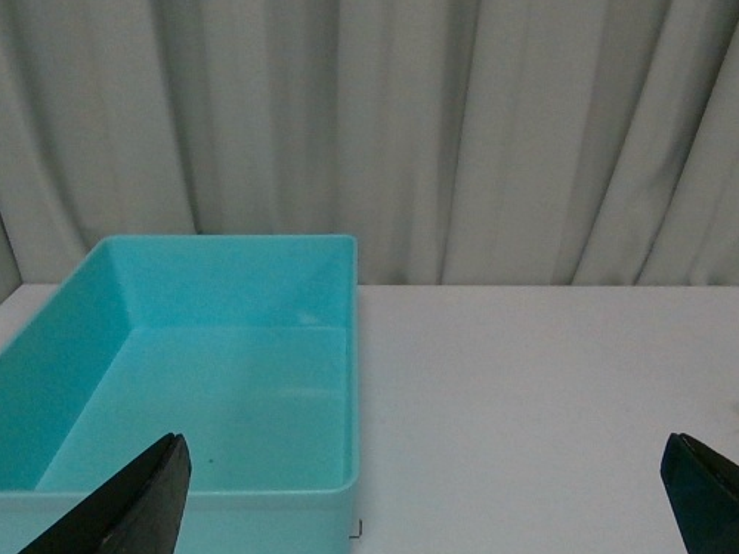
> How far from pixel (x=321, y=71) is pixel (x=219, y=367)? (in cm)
29.3 cm
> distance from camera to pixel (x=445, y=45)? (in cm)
54.6 cm
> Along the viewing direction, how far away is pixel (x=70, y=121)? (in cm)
57.9 cm
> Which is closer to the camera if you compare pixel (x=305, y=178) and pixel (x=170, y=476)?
pixel (x=170, y=476)
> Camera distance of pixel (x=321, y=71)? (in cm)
56.7 cm
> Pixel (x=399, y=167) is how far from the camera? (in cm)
60.1 cm
